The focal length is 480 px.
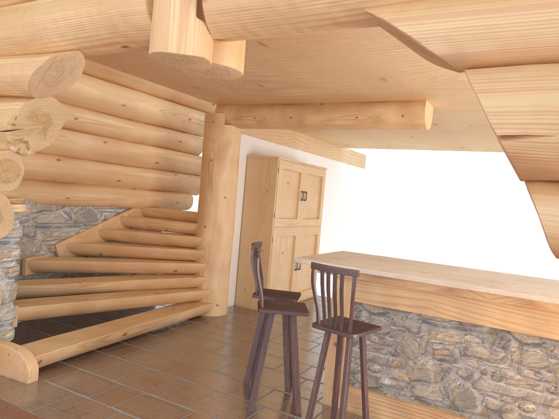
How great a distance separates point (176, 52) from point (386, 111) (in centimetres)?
341

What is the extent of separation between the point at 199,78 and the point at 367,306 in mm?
3118

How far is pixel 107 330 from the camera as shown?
521 cm

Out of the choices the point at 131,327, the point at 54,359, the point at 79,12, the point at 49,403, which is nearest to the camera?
the point at 79,12

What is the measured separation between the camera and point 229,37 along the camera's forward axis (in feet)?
9.96

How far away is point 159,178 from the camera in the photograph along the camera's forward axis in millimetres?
7697

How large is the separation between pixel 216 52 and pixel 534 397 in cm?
333

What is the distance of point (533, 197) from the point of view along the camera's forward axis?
82.8 inches

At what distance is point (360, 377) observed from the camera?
163 inches

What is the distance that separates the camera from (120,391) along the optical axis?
13.6 feet

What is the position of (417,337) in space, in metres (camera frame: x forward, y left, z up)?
(3.93, -1.12, -1.04)

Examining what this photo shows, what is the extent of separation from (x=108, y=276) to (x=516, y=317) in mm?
4805

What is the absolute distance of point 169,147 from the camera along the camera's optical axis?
314 inches

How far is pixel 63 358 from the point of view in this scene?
463 cm

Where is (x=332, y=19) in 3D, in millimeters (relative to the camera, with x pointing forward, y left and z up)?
(2628, -286, 1033)

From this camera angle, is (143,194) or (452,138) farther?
(452,138)

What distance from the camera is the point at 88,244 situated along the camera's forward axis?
6.51 m

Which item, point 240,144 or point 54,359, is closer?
point 54,359

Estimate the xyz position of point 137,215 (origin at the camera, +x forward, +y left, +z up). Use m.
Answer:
(7.50, 2.20, -0.09)

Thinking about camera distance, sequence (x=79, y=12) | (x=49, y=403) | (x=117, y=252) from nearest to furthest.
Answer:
(x=79, y=12) → (x=49, y=403) → (x=117, y=252)

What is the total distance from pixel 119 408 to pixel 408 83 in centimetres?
397

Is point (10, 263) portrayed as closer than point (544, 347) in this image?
No

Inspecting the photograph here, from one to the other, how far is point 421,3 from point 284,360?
3.29 meters
